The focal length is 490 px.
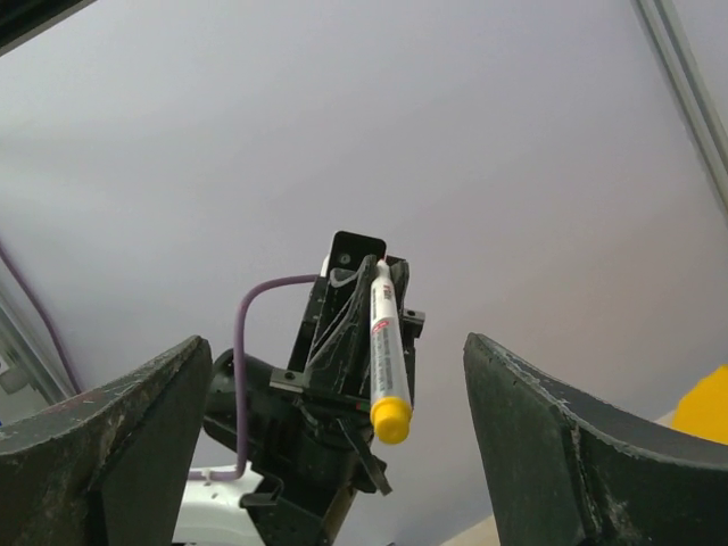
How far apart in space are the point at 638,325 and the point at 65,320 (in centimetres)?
87.7

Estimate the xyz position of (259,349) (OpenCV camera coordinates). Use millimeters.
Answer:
(-157, 116, 737)

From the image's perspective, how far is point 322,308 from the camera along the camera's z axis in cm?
28.1

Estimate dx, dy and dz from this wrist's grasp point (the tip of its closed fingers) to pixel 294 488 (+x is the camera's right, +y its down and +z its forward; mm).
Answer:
(-43, 136, 206)

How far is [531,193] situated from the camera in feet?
2.431

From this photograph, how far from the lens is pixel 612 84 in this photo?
72.8 cm

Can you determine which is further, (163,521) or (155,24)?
(155,24)

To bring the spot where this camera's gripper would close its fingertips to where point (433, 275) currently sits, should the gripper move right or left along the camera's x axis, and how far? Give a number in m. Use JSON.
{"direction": "right", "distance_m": 0.113}

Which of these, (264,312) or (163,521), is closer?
(163,521)

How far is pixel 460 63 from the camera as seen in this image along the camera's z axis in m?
0.704

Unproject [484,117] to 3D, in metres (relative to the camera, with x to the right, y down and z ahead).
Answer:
(0.174, -0.225, 0.718)

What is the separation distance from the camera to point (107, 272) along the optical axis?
699 millimetres

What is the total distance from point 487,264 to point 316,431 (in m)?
0.487

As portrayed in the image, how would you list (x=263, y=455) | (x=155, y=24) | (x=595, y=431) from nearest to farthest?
(x=595, y=431) < (x=263, y=455) < (x=155, y=24)

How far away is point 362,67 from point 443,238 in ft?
0.885

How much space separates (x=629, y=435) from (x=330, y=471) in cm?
29.7

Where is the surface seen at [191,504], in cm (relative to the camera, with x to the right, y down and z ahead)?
(-14.7, 19.8, 41.2)

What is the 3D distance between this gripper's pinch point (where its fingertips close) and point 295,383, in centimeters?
12.9

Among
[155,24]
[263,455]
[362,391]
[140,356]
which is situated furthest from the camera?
[140,356]

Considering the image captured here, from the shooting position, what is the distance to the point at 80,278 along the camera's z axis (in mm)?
696

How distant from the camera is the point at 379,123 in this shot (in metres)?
0.705

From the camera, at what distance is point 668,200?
2.500 feet

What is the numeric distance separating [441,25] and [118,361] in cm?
67.5

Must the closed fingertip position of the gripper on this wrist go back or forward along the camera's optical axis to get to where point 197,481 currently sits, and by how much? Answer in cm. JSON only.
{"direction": "forward", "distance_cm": 27.6}

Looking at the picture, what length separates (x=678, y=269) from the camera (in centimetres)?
77.9

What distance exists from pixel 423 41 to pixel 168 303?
52.4 centimetres

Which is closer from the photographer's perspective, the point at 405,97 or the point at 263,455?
the point at 263,455
